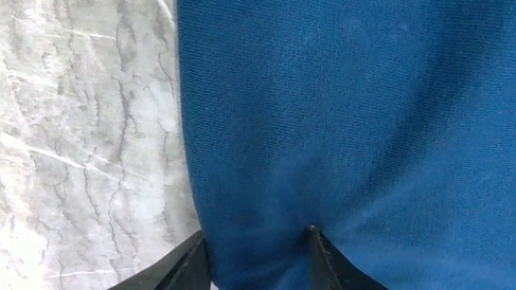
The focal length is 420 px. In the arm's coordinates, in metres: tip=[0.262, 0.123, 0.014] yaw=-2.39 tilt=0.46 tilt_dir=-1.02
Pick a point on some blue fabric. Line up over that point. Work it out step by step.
Blue fabric: pixel (395, 94)
Spot straight below the gripper: (258, 239)
Gap right in the picture ≈ 0.044 m
Gap up in the picture ≈ 0.051 m
Picture right, in the arm's axes = (cos(yaw), sin(yaw)) = (cos(-2.39), sin(-2.39)) = (-0.731, -0.683)
Picture up, in the arm's axes = (-sin(yaw), cos(yaw)) = (0.683, -0.731)
Move = gap right × picture right + gap up × picture up = 0.044 × (-0.731, -0.683) + 0.051 × (0.683, -0.731) = (0.003, -0.067) m
Target = tip + move = (0.262, 0.123) + (0.003, -0.067) = (0.265, 0.056) m
Distance to move = √(0.003² + (-0.067)²) = 0.067 m
Lined up to begin with (within 0.02 m)? 0.067 ≥ 0.02, so no
